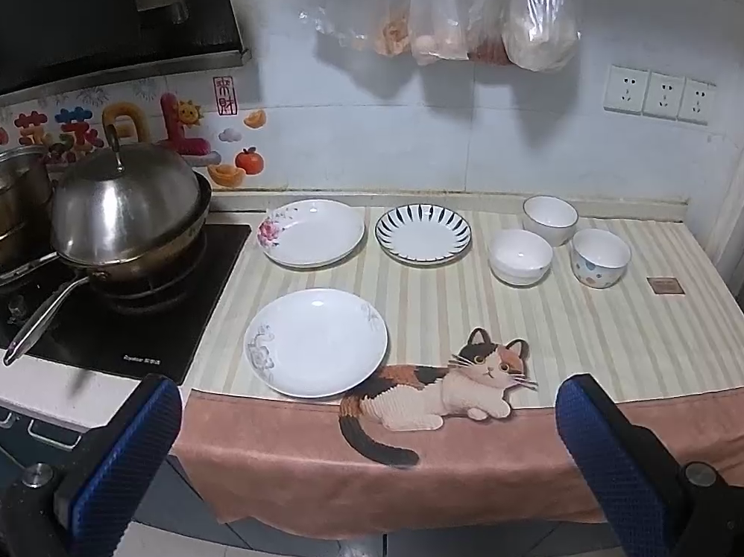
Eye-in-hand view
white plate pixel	[316, 343]
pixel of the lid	[126, 215]
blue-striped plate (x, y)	[422, 235]
